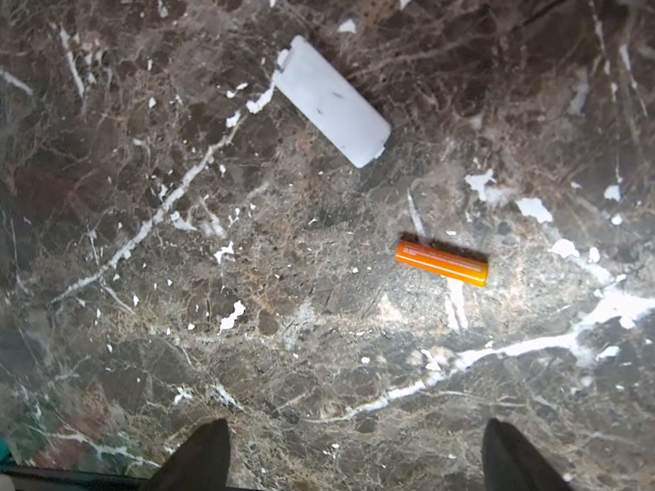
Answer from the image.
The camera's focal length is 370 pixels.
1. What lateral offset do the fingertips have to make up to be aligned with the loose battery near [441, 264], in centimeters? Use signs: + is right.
4.2
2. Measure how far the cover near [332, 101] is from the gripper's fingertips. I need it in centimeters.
13.0
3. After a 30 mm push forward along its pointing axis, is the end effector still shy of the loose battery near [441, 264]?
yes
